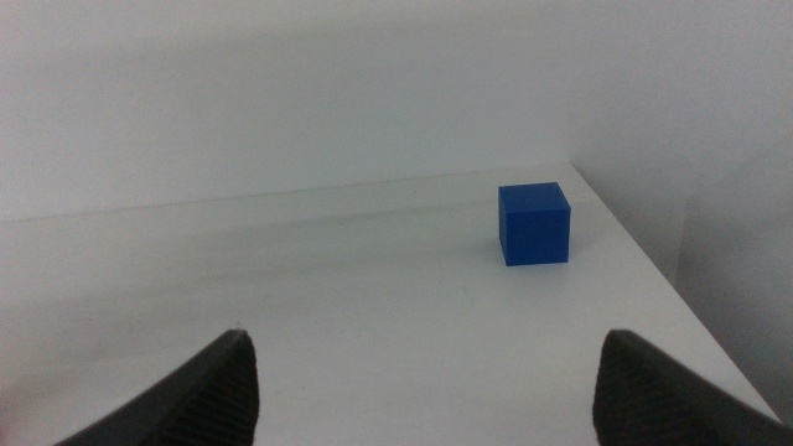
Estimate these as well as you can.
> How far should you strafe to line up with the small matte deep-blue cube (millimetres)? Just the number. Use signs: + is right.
103
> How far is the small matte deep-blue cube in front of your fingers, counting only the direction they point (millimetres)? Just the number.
328
